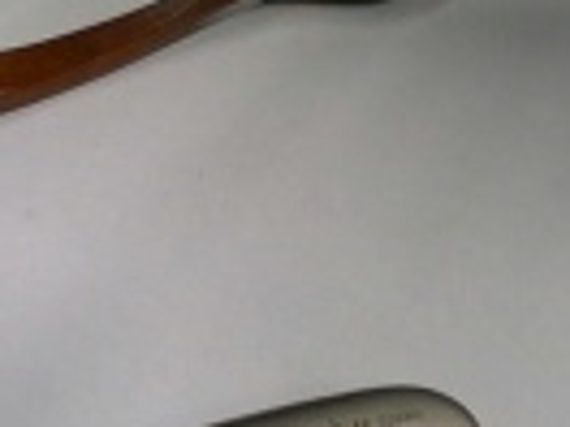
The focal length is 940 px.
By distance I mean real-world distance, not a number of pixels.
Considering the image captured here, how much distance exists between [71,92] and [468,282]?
10.5 cm

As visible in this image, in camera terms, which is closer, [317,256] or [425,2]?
[317,256]

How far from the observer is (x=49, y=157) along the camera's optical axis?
216mm

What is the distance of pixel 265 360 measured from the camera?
7.46 inches

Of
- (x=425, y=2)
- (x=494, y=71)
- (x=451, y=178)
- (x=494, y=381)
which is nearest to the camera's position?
(x=494, y=381)

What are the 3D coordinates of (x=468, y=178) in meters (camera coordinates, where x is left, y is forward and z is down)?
(-0.043, 0.252, -0.008)

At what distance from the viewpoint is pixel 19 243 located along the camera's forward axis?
193 mm

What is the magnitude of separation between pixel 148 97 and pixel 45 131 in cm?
3.2

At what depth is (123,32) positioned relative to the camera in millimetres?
248

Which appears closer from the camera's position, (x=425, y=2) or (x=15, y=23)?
(x=15, y=23)

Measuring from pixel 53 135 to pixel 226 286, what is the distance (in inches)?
2.31

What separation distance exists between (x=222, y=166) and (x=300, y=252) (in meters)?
0.03

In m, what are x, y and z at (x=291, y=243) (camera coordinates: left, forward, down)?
(-0.001, 0.217, 0.007)

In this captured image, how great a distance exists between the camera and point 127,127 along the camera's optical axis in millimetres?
232

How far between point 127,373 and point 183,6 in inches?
4.80

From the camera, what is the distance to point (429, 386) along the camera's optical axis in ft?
0.65

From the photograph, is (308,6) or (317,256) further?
(308,6)

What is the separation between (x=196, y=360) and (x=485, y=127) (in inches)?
4.79

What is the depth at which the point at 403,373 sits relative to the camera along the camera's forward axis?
0.20 meters

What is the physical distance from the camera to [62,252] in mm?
195

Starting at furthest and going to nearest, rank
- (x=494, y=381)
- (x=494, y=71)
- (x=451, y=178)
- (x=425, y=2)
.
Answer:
(x=425, y=2) > (x=494, y=71) > (x=451, y=178) > (x=494, y=381)

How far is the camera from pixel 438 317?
21.2 cm

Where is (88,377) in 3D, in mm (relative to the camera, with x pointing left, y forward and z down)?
(37, 173, 31)
